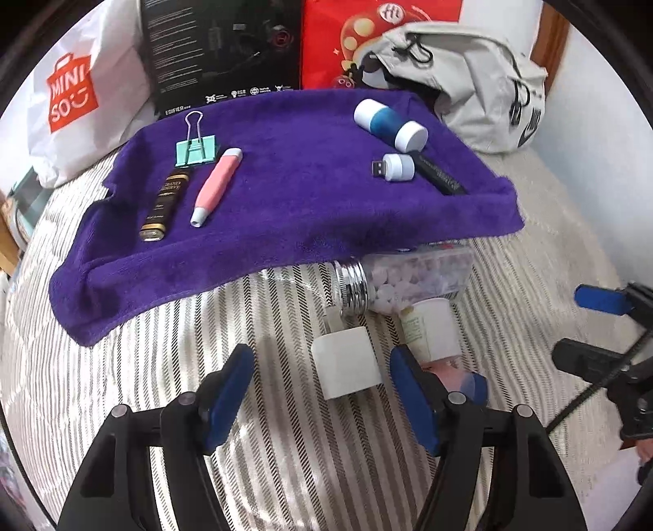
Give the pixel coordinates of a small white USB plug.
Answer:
(394, 166)

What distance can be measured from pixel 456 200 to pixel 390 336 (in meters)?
0.10

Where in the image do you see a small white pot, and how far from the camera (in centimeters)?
(430,329), 11.4 centimeters

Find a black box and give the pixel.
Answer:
(220, 53)

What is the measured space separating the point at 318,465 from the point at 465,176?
25.6 cm

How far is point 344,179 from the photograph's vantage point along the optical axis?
191 millimetres

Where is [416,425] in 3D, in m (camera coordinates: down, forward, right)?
(0.051, 0.075, 0.033)

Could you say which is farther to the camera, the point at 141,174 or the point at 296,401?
the point at 141,174

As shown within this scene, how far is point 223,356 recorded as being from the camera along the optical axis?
126 mm

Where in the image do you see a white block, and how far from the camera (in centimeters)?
[347, 365], 10.8 centimeters

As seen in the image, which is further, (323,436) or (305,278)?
(305,278)

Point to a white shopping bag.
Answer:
[77,94]

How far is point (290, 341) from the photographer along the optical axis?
5.26 inches

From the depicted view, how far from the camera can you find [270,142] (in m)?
0.21

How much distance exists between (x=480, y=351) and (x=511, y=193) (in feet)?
0.44

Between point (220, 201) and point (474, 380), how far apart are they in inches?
8.13

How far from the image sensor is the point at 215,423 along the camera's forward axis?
0.07 metres

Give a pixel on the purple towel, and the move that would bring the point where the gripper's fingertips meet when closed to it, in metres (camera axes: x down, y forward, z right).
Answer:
(285, 196), offset (-0.100, 0.048, -0.027)

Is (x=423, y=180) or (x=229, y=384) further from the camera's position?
(x=423, y=180)

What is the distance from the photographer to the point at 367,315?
0.468ft

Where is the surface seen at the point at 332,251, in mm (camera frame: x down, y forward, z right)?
(-19, 147, 6)

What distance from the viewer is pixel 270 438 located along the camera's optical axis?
10.7 cm

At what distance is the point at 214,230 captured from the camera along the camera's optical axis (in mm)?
160
